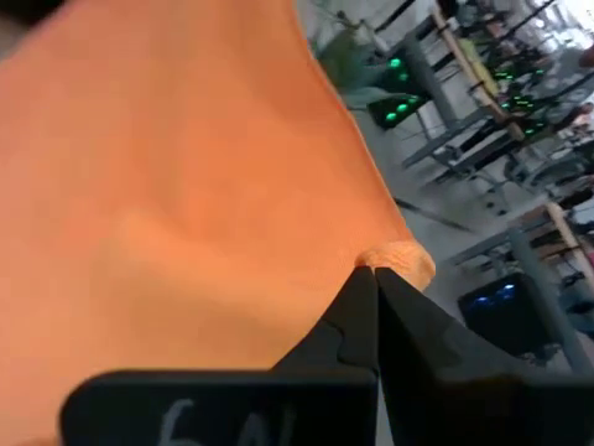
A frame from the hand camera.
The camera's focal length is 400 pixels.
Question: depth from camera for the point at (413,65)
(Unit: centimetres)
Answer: 321.1

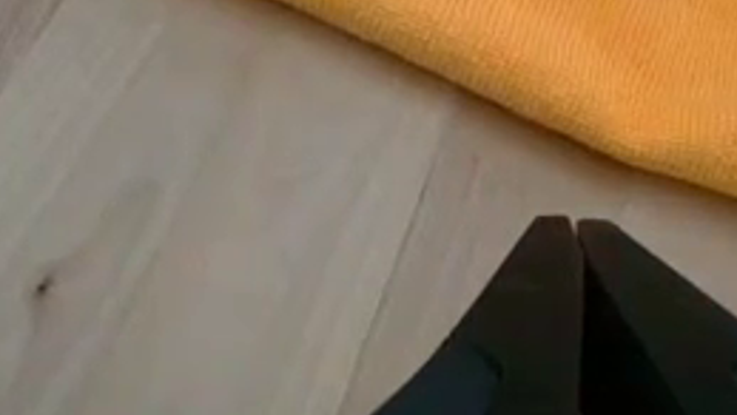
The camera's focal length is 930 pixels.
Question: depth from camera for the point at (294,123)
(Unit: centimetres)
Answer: 21.3

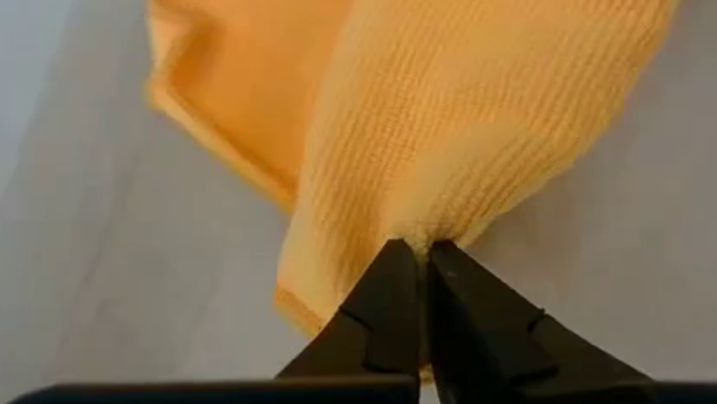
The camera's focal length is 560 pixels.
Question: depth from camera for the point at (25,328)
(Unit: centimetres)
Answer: 20.1

